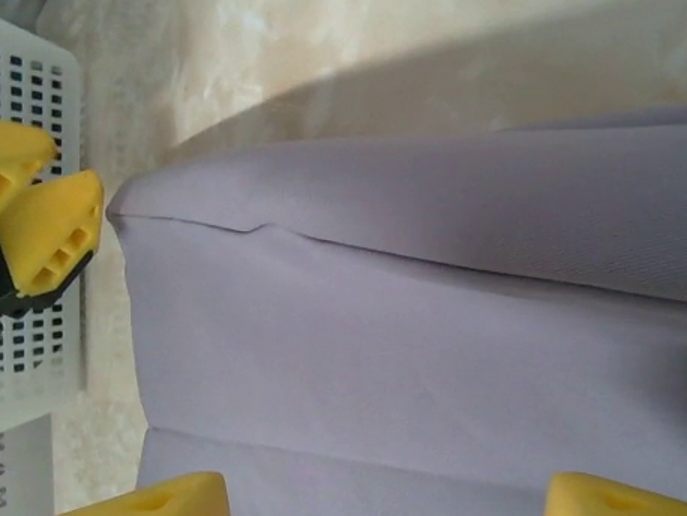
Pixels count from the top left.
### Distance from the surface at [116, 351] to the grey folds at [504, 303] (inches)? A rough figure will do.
approximately 14 inches

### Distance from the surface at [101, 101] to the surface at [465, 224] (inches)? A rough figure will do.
approximately 15 inches

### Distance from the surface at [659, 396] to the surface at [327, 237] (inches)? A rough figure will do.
approximately 4 inches

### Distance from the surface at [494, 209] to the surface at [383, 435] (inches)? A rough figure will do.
approximately 3 inches

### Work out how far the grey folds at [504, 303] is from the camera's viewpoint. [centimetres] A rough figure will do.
approximately 14 centimetres

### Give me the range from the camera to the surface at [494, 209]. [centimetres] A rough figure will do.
approximately 14 centimetres

